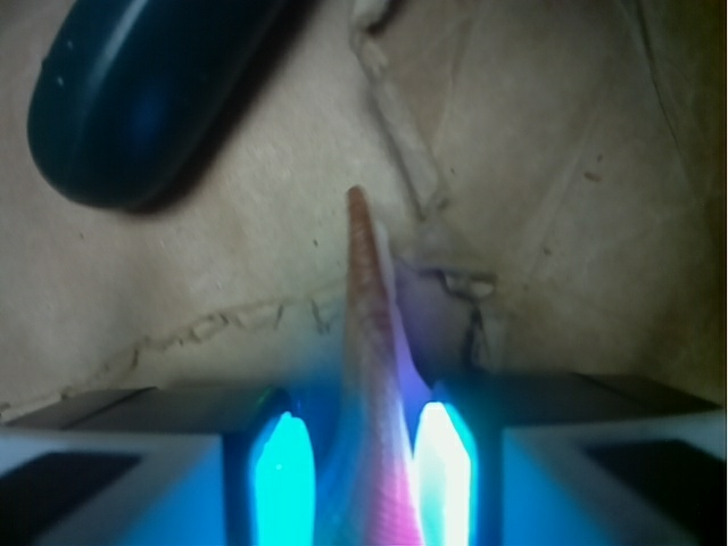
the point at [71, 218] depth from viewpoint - 6.8 centimetres
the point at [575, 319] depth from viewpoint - 6.9 centimetres
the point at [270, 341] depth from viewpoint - 7.0 centimetres
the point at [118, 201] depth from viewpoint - 5.9 centimetres
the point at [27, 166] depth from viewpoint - 6.7 centimetres
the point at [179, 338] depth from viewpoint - 7.0 centimetres
